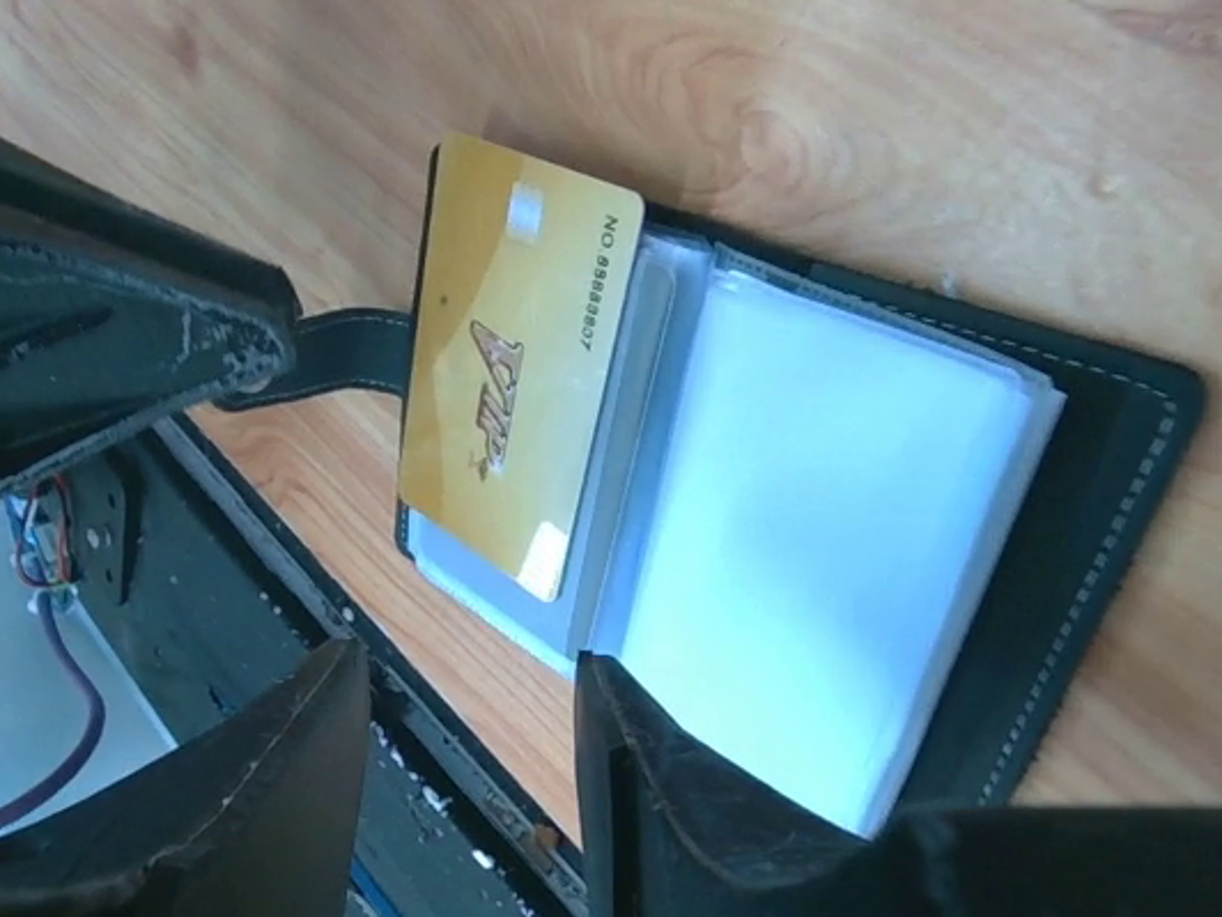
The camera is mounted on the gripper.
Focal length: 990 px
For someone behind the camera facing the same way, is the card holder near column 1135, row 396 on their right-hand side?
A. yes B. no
A. yes
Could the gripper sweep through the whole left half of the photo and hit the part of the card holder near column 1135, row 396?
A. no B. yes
A. no
